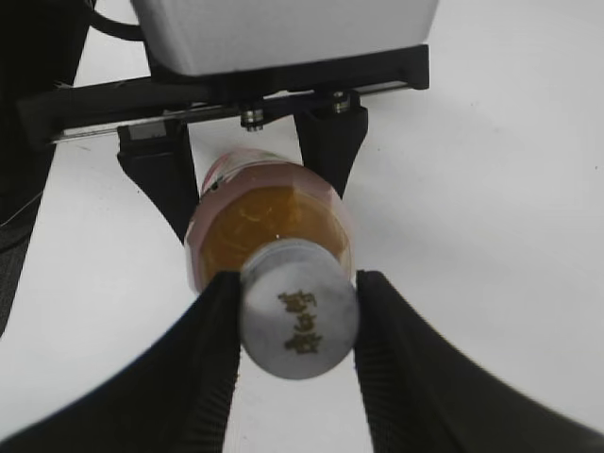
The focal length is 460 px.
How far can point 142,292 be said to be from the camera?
1.039 ft

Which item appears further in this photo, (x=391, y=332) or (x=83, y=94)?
(x=83, y=94)

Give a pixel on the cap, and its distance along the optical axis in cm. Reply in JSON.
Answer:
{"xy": [300, 322], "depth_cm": 10.4}

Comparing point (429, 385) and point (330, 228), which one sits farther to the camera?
point (330, 228)

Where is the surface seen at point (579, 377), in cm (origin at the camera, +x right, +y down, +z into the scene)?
(23.1, 14.1, 39.1)

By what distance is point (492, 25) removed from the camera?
33.4 cm

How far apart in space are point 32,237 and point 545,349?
0.393 meters

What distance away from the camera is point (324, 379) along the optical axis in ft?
1.145

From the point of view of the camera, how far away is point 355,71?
18.2 cm

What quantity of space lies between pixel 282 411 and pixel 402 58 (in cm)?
26.8

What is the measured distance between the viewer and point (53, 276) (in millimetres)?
306

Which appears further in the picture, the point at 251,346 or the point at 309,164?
the point at 309,164

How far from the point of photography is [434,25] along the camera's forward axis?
32.7 centimetres

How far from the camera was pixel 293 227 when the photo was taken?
14.1 centimetres

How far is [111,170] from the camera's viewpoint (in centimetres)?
30.4

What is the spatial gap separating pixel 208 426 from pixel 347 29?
0.283 feet

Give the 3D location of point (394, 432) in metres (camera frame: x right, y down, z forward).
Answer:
(0.016, 0.039, 0.081)

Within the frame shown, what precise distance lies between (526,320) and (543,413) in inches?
13.71
